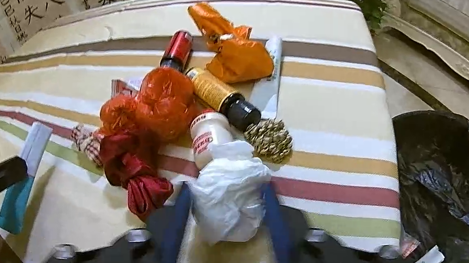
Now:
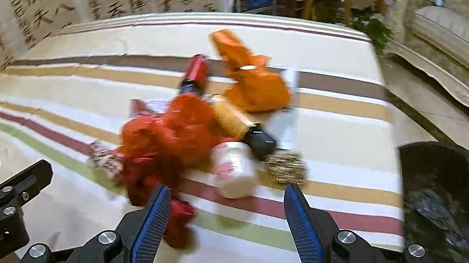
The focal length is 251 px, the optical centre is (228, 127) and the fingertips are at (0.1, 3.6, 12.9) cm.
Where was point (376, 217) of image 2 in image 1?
[368, 188]
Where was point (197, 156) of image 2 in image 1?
[175, 131]
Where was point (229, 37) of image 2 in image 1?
[206, 9]
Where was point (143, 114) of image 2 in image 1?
[124, 94]
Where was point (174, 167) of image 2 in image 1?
[152, 143]
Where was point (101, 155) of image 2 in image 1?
[82, 138]
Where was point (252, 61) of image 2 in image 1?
[231, 31]
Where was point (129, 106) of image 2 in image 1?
[111, 86]
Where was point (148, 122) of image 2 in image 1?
[125, 100]
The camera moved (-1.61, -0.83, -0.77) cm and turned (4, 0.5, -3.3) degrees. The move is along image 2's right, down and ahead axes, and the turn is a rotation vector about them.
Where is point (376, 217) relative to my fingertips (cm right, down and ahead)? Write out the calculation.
Same point in image 1: (368, 188)
Lens distortion: too large to triangulate
Depth by eye ~ 13.6 cm
Right of the camera ~ 9.7 cm
Down from the camera ~ 6.0 cm
Offset = (right, down, depth) - fingertips = (9.7, 6.0, 13.6) - (0.1, 3.6, 12.9) = (9.6, 2.4, 0.7) cm
If I closed now, would that point be between the fingertips? no
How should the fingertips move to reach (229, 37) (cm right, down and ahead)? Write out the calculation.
Same point in image 1: (206, 9)
Lens distortion: too large to triangulate
Depth by eye ~ 21.3 cm
Right of the camera ~ 0.1 cm
Down from the camera ~ -8.0 cm
Offset = (right, down, depth) - fingertips = (0.1, -8.0, 21.3) - (0.1, 3.6, 12.9) = (0.0, -11.6, 8.4) cm
If I closed now, would that point be between the fingertips? no
